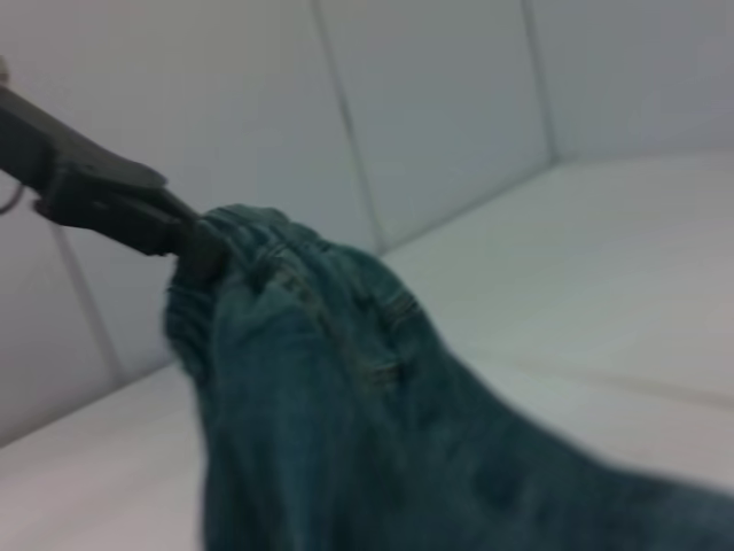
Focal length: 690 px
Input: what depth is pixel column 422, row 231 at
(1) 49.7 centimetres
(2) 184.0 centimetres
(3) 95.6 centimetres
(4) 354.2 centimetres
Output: 3
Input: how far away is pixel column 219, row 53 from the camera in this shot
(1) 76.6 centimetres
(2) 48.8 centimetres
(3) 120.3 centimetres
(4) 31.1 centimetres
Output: 1
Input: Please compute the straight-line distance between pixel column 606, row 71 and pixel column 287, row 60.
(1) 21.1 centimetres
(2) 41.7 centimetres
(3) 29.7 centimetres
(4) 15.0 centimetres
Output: 2
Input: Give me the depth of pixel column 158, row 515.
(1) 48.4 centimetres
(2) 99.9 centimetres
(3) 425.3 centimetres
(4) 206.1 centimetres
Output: 1
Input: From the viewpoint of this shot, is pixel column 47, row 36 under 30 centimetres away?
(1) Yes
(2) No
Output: 2
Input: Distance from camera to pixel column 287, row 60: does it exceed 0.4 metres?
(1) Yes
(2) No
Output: 1
